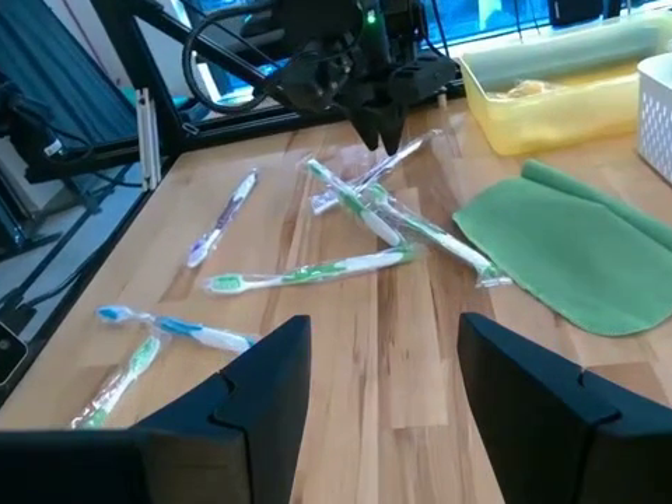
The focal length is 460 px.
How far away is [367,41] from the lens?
388 mm

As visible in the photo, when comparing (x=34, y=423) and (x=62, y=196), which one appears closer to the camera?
(x=34, y=423)

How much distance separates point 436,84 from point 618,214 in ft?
0.598

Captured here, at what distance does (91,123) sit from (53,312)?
110.57 inches

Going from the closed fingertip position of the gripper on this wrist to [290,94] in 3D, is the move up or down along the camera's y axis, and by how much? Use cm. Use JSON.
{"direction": "up", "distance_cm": 15.1}

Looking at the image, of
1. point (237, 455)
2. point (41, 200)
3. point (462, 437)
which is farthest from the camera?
point (41, 200)

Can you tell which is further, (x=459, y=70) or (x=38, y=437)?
(x=459, y=70)

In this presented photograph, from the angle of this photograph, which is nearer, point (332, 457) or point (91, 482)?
point (91, 482)

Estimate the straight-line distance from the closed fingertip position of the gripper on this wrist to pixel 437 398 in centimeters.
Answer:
19.9

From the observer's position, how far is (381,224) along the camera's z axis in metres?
0.440

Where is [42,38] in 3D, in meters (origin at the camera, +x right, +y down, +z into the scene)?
(-1.645, -1.198, 2.567)

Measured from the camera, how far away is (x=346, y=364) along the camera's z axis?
1.064 feet

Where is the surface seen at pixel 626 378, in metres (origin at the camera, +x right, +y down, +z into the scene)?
(0.174, 0.076, 0.264)

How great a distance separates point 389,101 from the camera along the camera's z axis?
16.79 inches

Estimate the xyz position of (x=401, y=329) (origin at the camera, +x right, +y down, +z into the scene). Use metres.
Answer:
(0.049, 0.058, 0.337)

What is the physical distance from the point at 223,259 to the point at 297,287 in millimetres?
103

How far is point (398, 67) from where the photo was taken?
15.05 inches

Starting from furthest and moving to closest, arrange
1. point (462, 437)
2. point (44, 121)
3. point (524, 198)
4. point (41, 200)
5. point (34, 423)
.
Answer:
point (41, 200) → point (44, 121) → point (524, 198) → point (34, 423) → point (462, 437)

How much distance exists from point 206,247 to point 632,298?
0.386 metres

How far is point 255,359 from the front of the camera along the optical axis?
7.9cm

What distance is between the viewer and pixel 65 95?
8.689ft

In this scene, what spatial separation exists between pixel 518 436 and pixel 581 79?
2.137 ft

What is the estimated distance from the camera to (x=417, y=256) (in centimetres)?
39.6

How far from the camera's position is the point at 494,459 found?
0.086 m

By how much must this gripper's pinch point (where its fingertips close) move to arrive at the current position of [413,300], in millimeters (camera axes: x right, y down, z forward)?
(48, 20, 249)

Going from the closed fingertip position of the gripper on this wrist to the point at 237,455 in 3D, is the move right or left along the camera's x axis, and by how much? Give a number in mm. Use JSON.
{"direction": "left", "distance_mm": 26}

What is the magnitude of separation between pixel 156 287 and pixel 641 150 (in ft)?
1.605
